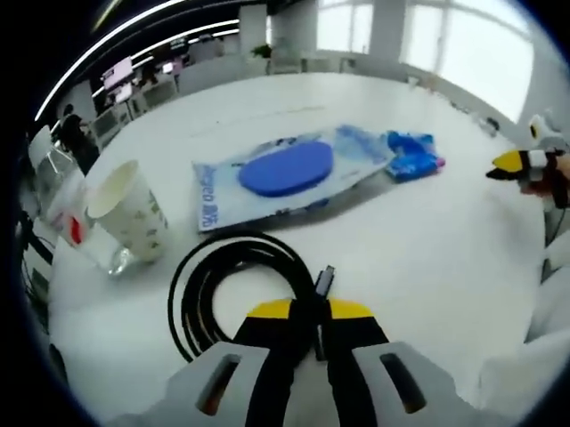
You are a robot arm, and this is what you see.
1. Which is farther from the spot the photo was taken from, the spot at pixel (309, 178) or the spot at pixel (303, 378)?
the spot at pixel (309, 178)
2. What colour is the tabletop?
White
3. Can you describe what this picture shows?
A wide-angle view from a gripper shows a white table in an office-like room, with a paper cup, a wipes-style packet with a blue lid, a small blue packet and a coiled black cable on it.
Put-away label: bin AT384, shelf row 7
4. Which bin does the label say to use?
Bin AT384
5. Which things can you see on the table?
A paper cup, a soft packet with a blue lid, a small bright blue packet and a coiled black cable.
